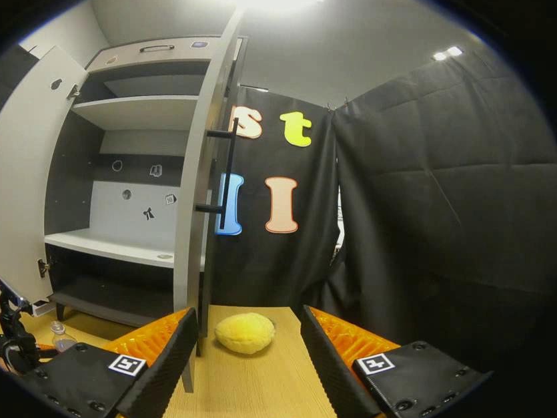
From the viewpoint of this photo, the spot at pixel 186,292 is 20.3cm away.
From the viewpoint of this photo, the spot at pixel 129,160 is 63.3cm away.
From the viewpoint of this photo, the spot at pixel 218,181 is 42.6cm away.
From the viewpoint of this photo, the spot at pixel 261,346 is 52.2cm away.
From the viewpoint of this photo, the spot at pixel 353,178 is 100.6cm away.
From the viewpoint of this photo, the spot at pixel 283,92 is 126.6cm away.
